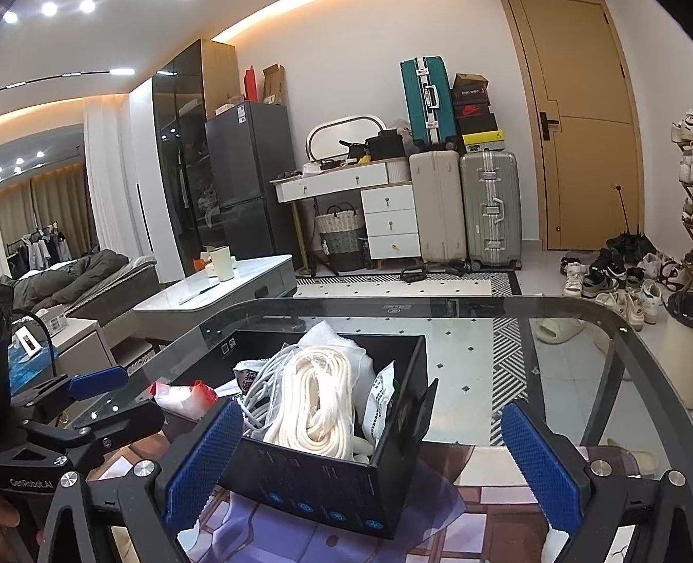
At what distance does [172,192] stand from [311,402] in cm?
312.0

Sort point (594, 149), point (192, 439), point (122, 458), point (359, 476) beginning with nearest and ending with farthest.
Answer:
point (192, 439) < point (359, 476) < point (122, 458) < point (594, 149)

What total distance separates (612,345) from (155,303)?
4.693 feet

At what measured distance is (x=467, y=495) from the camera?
149 mm

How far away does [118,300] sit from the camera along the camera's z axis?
1485 millimetres

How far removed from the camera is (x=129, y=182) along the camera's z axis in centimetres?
281.4

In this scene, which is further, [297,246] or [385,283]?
[297,246]

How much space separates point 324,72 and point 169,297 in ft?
6.881

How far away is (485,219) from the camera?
168.6cm

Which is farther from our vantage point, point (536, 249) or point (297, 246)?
point (297, 246)

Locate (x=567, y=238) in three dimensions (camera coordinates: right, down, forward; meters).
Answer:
(1.616, -0.365, 1.907)

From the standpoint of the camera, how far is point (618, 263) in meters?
1.316

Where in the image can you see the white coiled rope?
(317, 399)

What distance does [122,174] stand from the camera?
2.762 meters

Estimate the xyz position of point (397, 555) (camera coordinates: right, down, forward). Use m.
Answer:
(0.024, 0.146, 0.120)

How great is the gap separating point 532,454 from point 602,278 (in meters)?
1.608

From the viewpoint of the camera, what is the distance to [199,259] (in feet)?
8.593

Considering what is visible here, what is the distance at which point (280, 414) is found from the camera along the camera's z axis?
166 mm
